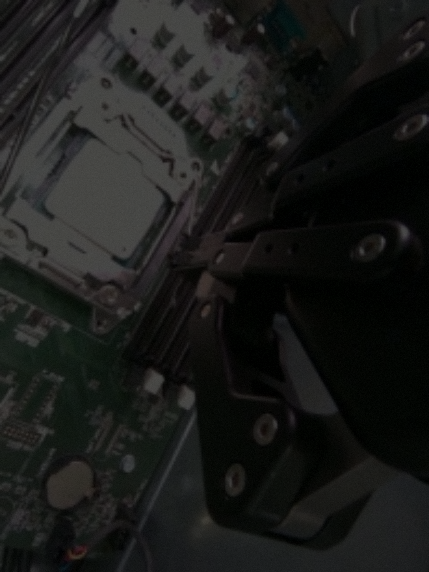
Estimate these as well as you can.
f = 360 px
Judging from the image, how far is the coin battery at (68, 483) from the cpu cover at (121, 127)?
16.0 cm
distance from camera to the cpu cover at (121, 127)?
16.3 cm
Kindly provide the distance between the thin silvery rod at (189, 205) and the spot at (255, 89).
8.7 cm
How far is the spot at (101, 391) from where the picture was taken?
16.3 cm
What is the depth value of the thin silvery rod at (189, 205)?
18.5 cm
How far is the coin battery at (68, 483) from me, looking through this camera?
15.0 cm
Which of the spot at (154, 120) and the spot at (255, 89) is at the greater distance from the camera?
the spot at (255, 89)
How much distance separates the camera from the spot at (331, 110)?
9.9 cm
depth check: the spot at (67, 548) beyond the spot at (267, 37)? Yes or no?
no
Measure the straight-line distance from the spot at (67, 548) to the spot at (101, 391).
6.2 cm
